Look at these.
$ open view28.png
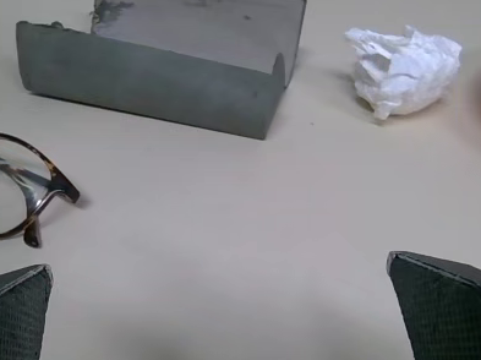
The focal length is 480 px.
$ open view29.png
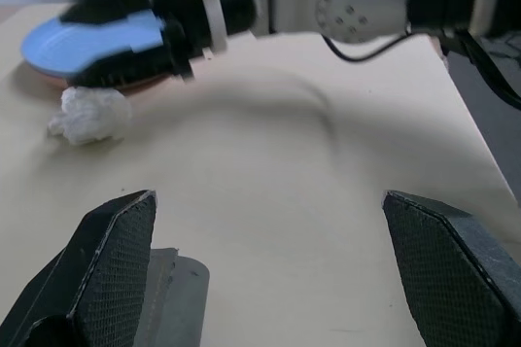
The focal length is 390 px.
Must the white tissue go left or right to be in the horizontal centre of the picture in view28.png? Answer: left
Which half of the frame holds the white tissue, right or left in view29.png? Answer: left
